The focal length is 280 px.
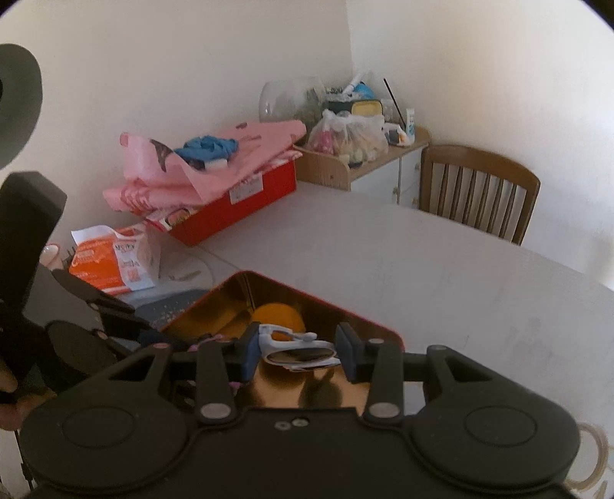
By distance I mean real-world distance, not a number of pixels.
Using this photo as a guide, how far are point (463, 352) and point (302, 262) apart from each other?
243 millimetres

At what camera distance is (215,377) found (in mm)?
71

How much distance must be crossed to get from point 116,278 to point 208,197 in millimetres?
182

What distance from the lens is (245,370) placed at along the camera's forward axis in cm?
9.2

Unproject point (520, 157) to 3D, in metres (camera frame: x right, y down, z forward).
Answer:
(0.773, -0.366, 0.734)

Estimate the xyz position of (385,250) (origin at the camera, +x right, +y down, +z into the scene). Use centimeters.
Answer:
(12.5, -1.7, 41.0)

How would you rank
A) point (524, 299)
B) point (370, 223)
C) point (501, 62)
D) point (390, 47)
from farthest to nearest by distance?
point (390, 47), point (501, 62), point (370, 223), point (524, 299)

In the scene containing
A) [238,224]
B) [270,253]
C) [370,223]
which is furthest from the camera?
[238,224]

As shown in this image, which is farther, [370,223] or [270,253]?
[370,223]

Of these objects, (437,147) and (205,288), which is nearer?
(205,288)

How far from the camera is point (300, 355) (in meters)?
0.13

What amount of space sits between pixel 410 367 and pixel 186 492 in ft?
0.25

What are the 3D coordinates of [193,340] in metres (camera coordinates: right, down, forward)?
(-0.103, 0.076, 0.256)

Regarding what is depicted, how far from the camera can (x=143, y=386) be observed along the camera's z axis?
6.0 cm

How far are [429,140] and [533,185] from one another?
16.87 inches

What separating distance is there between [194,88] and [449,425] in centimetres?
76.5

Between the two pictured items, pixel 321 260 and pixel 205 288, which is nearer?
pixel 205 288

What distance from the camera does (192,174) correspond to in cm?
32.9

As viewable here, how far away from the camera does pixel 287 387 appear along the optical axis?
24.3 cm

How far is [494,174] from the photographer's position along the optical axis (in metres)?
0.78

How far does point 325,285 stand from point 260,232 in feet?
0.59

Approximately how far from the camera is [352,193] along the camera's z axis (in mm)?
583

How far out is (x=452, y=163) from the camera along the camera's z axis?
0.87 metres
